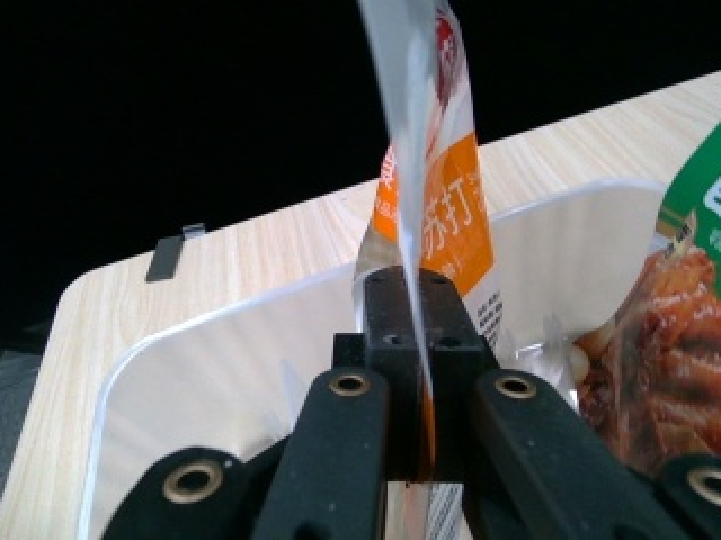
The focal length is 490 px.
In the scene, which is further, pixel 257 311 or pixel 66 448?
pixel 66 448

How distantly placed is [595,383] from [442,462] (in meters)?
0.18

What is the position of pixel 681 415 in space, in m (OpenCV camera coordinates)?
(0.098, 0.044, 0.149)

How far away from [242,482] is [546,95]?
35.21 inches

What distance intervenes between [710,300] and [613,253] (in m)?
0.07

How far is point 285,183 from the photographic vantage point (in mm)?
851

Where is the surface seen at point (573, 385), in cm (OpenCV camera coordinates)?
(10.4, 5.7, 23.9)

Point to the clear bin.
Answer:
[217, 372]

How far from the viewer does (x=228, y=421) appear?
0.783 ft

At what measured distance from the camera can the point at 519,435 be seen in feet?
0.20

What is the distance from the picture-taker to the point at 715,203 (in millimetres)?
161

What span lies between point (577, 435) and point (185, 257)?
354 mm

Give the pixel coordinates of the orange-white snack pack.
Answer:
[435,212]

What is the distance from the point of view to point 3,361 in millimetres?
1258

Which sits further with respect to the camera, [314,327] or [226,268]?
[226,268]

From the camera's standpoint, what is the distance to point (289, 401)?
24.2cm

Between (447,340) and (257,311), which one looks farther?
(257,311)

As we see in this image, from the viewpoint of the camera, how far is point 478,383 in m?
0.07

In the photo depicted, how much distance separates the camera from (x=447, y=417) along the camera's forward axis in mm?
79
